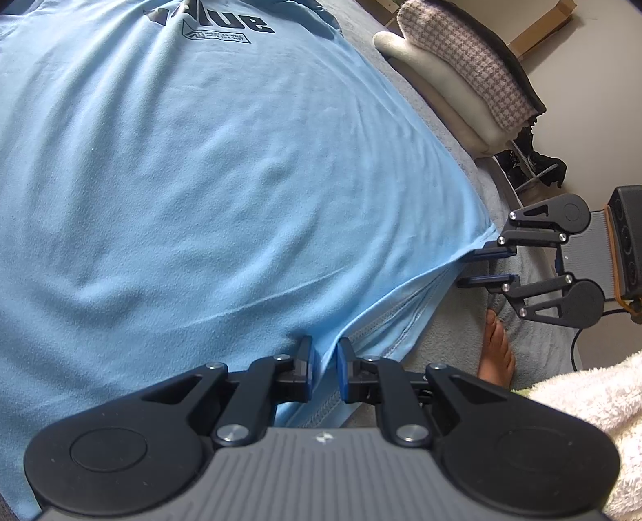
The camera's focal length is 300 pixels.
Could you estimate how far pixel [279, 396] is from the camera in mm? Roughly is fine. ~90 millimetres
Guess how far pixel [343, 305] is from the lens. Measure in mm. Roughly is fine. ~169 millimetres
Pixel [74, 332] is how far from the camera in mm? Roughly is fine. ~86 millimetres
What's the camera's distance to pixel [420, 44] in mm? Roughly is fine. ~403 millimetres
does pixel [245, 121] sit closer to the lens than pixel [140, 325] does no
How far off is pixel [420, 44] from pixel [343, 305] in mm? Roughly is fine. ~490 millimetres
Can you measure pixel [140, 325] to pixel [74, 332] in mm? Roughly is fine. ~30 millimetres
